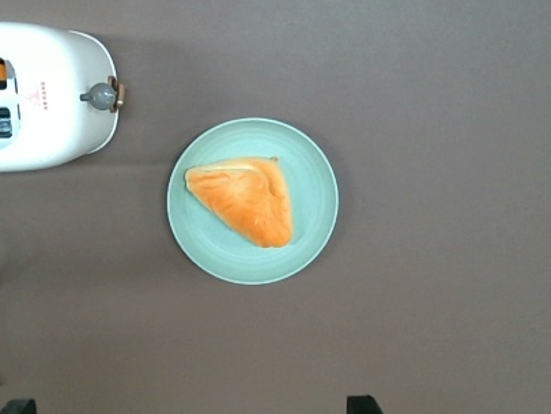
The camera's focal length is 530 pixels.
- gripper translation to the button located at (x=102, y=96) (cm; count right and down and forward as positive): [-10.7, -11.7, +33.3]
